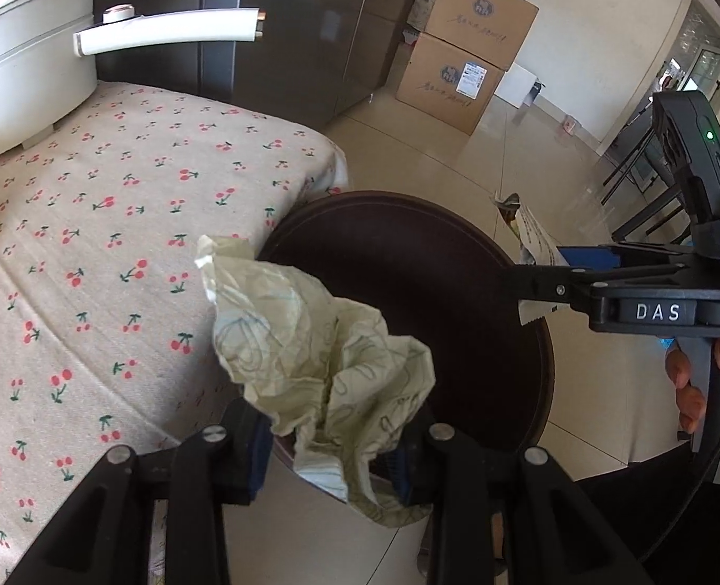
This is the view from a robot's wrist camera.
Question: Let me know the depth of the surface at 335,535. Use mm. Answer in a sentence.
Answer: From the viewpoint of this photo, the surface at 335,535 is 356 mm away.

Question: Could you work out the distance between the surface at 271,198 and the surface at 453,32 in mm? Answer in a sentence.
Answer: The segment joining the surface at 271,198 and the surface at 453,32 has a length of 1092 mm.

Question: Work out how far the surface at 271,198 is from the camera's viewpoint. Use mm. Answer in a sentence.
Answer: The surface at 271,198 is at a depth of 200 mm.

